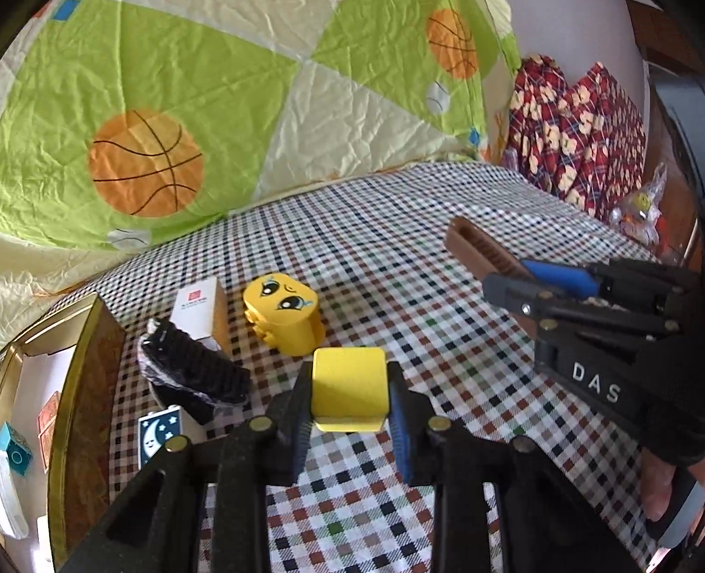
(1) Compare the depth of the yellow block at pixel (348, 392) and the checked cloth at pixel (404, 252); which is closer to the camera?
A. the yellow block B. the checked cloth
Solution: A
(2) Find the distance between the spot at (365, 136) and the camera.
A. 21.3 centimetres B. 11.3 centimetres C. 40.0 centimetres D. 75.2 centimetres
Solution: C
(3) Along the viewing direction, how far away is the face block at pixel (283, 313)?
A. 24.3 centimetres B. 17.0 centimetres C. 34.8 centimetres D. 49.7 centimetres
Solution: B
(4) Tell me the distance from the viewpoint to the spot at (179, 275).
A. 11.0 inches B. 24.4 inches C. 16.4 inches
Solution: A
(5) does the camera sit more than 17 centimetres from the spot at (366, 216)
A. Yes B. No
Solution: A
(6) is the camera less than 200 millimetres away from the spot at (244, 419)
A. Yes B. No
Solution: A
